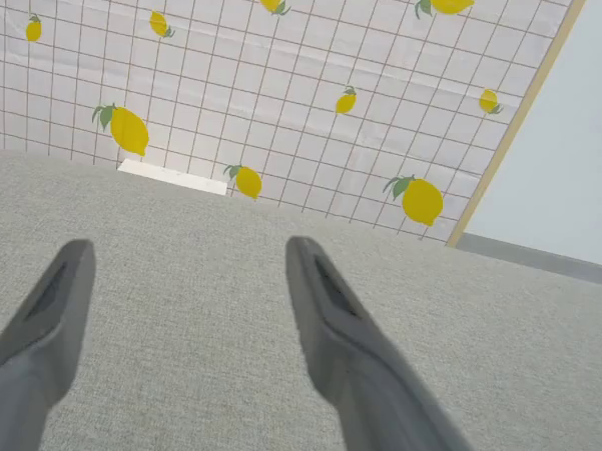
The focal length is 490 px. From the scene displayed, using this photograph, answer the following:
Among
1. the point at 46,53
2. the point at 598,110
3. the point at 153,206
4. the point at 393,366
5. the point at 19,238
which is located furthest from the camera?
the point at 598,110

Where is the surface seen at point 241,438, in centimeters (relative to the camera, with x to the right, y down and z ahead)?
(-2.8, 10.1, 23.3)

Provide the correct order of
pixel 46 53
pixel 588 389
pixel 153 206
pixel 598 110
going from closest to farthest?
pixel 588 389 → pixel 153 206 → pixel 46 53 → pixel 598 110

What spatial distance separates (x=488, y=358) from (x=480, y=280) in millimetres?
116

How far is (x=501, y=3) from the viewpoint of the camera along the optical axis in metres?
0.858

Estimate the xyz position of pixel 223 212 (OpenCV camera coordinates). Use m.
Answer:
(-0.067, -0.012, 0.427)

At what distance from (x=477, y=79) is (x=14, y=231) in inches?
32.07

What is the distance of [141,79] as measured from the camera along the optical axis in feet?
2.808

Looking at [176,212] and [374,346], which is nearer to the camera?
[374,346]

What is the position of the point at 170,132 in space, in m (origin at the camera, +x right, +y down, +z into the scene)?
(-0.246, -0.181, 0.910)

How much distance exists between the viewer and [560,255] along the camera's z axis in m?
1.310

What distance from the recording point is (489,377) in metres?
0.334

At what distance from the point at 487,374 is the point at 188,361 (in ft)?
0.611

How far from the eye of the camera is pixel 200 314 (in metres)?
0.294

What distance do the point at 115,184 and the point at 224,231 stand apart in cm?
11.4

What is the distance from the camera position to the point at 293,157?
955mm

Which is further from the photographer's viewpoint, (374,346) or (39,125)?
(39,125)

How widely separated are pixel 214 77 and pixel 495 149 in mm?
515

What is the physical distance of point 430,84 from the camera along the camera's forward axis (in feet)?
2.987

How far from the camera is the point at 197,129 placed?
91.3 cm

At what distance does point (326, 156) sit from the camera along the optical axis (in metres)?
0.960

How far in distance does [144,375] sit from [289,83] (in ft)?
2.384
